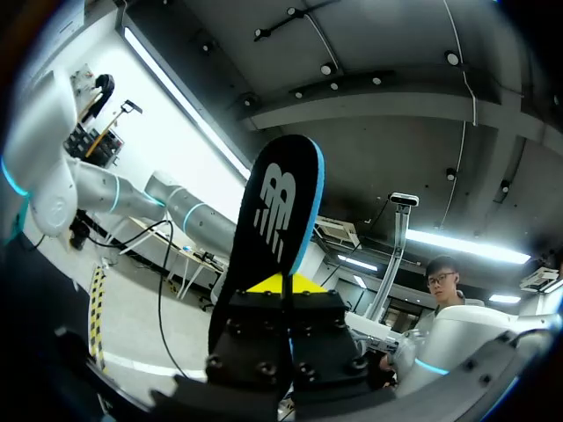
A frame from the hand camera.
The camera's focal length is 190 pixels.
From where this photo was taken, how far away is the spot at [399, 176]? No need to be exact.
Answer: around 2.5 metres
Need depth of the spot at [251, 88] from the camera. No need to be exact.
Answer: around 2.5 metres
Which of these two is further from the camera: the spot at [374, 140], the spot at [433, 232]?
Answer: the spot at [433, 232]
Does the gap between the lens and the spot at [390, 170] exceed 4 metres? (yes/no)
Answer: no
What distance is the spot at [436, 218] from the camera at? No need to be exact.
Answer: around 2.6 metres
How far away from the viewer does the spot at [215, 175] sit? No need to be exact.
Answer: around 3.2 metres
